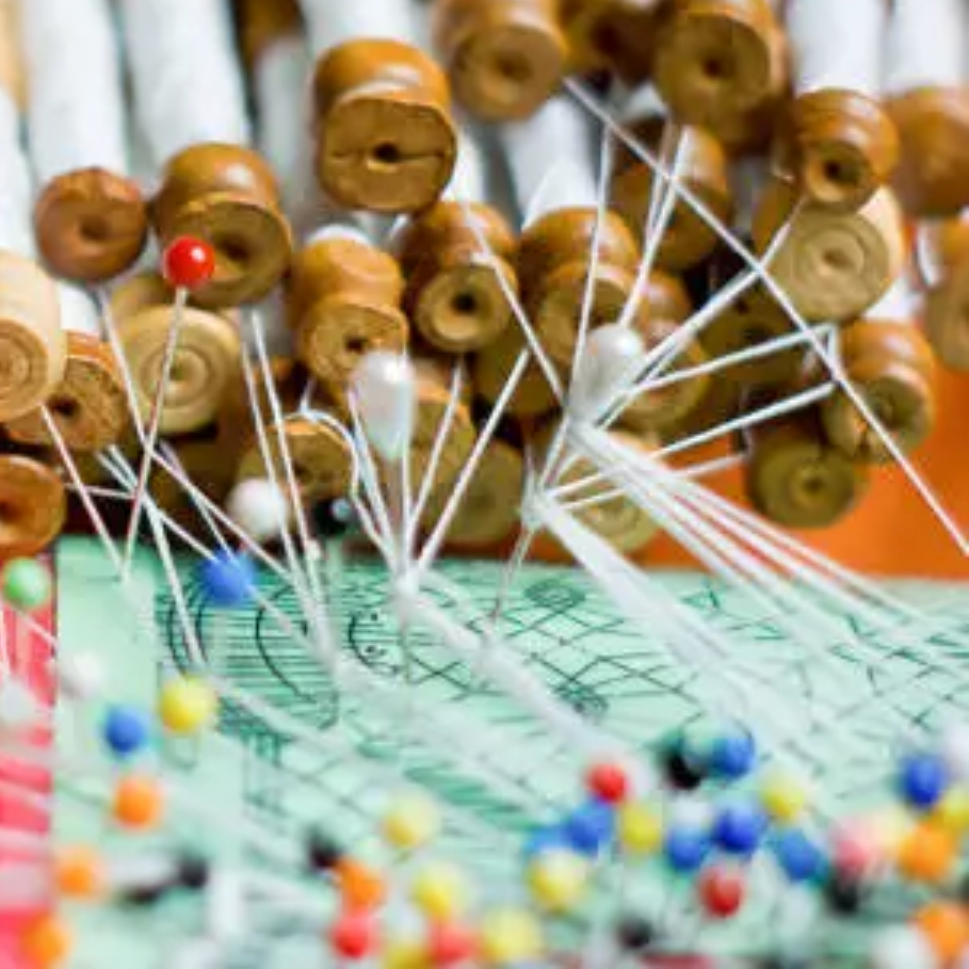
A gripper closing on the dark wood bobbin located at x=382, y=126 needs an opening of about 0.010 metres.
